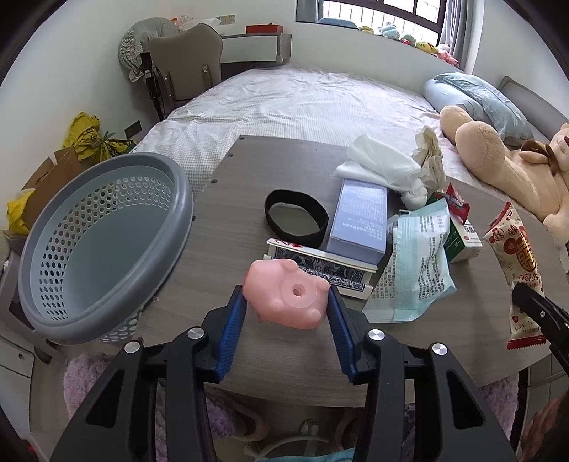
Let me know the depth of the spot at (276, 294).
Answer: That's 10.0 cm.
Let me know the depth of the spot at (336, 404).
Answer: That's 11.3 cm.
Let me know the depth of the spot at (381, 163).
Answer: That's 19.3 cm.
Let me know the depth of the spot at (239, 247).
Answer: That's 18.3 cm.
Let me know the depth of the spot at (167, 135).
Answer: That's 48.1 cm.
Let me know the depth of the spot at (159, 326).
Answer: That's 13.8 cm.
